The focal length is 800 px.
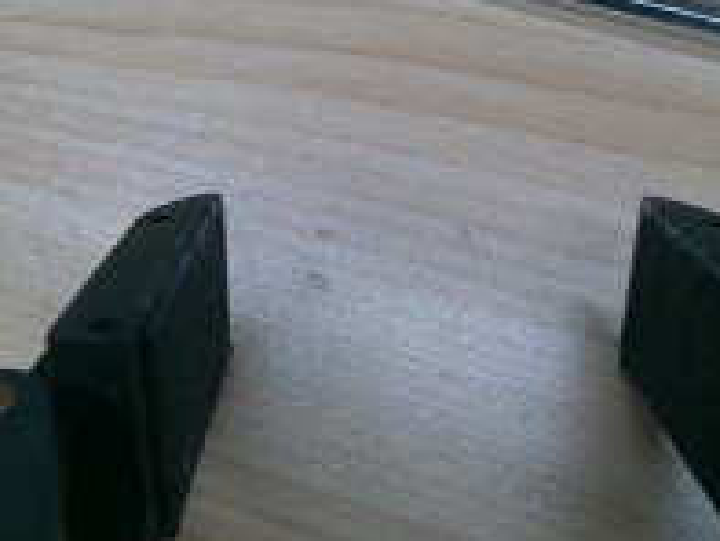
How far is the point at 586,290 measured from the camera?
112 mm

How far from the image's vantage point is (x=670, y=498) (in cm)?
9.9

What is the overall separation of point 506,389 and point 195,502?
42 mm

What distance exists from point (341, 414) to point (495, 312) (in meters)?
0.03

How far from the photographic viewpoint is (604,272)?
113 mm

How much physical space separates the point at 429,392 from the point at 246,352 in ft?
0.08

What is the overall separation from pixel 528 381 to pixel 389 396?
1.9cm

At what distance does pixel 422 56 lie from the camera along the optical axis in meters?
0.13

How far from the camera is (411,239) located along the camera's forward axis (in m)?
0.12

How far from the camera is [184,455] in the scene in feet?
0.25

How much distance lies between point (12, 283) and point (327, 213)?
4.6cm

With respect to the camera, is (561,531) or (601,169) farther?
(601,169)

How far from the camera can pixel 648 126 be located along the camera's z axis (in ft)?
0.41

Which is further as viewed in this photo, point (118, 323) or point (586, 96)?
point (586, 96)

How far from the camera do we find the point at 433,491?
10.0 centimetres

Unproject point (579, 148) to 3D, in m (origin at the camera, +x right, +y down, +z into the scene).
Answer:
(0.034, -0.019, 0.123)

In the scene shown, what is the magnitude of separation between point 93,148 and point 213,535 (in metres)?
0.06

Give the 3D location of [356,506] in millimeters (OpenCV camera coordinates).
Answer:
(0, 29, 99)

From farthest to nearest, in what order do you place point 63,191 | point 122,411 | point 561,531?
point 63,191
point 561,531
point 122,411

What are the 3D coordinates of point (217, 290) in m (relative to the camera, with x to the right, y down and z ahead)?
(-0.016, 0.002, 0.090)

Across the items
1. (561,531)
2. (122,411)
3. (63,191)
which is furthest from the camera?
(63,191)

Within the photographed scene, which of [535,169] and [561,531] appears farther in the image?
[535,169]

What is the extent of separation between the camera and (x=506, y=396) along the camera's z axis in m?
0.10
